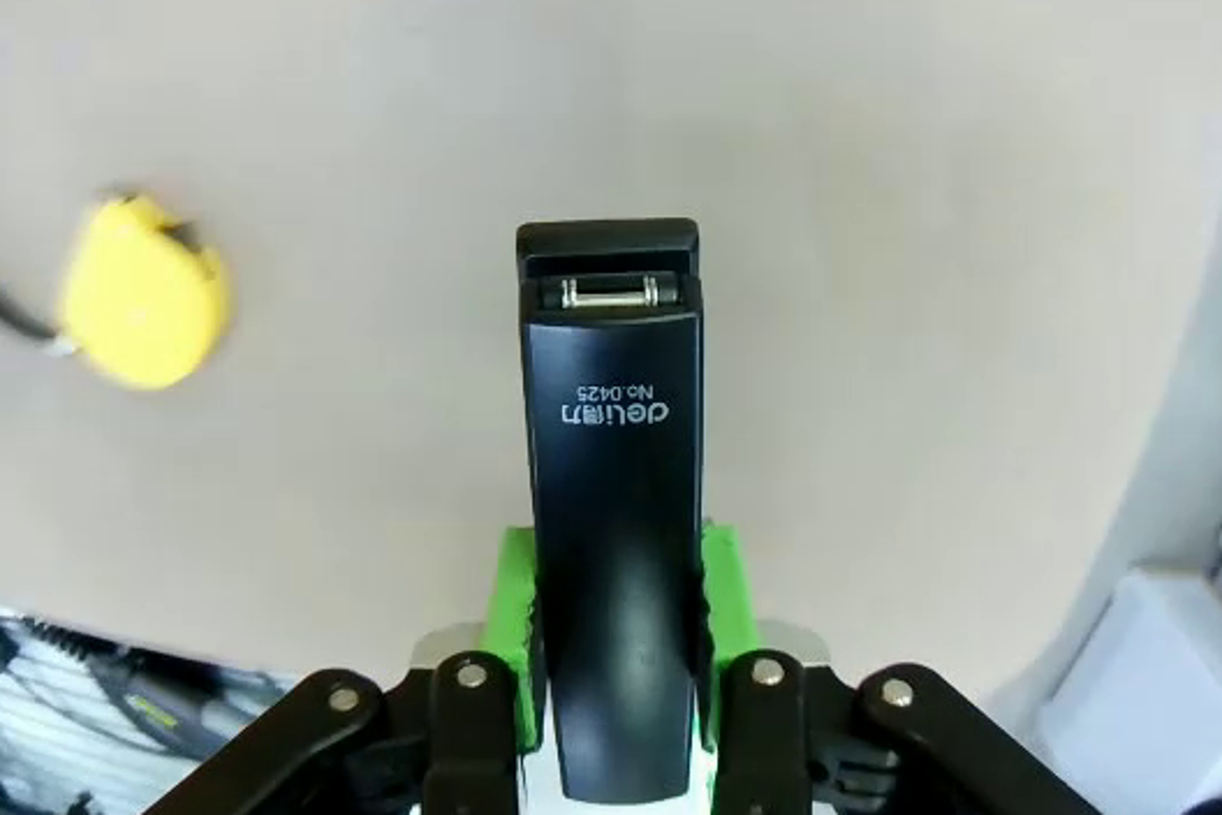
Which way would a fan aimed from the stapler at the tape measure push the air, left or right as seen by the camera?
Left.

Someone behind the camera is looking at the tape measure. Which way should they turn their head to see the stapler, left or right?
Right.

